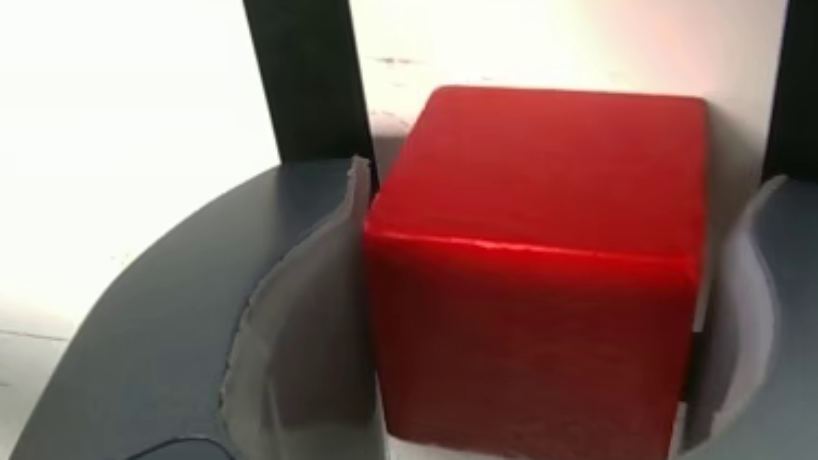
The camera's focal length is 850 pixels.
<question>Would the red cube @ (534, 222) be left of centre in a horizontally flipped copy of this image?</question>
<answer>yes</answer>
<question>If this photo were mirrored left to right, would the red cube @ (534, 222) end up on the left half?</question>
<answer>yes</answer>
